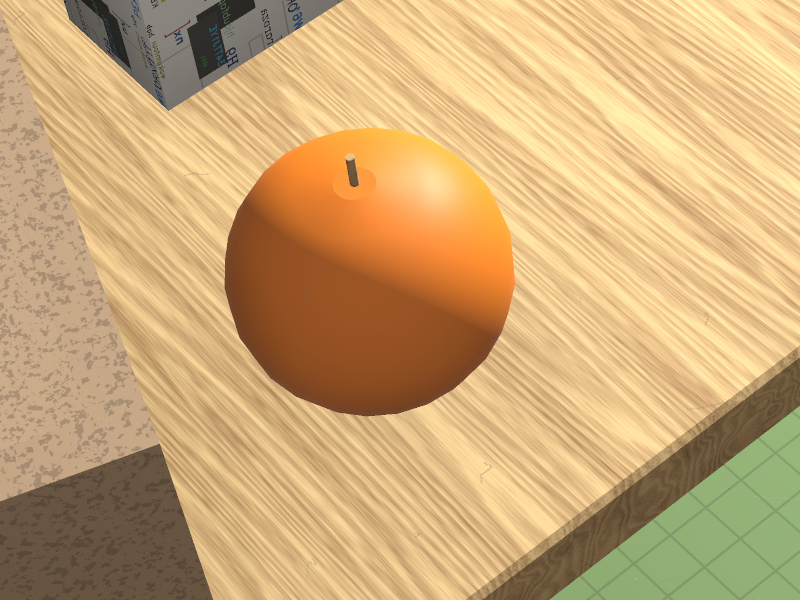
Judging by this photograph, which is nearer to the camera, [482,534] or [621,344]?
[482,534]

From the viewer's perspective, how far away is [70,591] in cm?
43.7

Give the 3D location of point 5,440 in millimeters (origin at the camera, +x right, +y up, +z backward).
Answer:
(-111, -40, -558)

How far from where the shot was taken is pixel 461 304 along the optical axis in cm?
51.1

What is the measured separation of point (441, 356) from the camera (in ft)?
1.687

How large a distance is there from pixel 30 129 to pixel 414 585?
6.14 inches

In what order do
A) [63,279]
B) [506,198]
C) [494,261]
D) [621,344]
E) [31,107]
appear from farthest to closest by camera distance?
[506,198]
[621,344]
[494,261]
[31,107]
[63,279]

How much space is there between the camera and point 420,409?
21.85 inches

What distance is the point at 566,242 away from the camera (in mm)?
587

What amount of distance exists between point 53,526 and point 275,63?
10.32 inches

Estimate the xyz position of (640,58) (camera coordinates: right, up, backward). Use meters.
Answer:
(0.077, 0.077, -0.631)

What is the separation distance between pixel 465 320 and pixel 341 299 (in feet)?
0.112

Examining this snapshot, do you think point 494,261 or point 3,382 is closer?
point 494,261

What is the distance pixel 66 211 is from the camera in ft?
1.482

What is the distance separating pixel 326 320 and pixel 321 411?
2.33 inches

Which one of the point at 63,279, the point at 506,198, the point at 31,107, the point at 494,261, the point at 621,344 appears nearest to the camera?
the point at 63,279

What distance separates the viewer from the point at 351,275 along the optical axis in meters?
0.502

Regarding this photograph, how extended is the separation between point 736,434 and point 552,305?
0.064 m

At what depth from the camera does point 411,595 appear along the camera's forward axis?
0.519m

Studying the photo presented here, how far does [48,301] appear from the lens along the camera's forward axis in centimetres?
43.6

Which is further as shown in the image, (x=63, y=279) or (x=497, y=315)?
(x=497, y=315)

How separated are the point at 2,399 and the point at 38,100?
0.399ft

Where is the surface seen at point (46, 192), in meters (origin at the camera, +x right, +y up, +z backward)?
(-0.081, 0.025, -0.456)
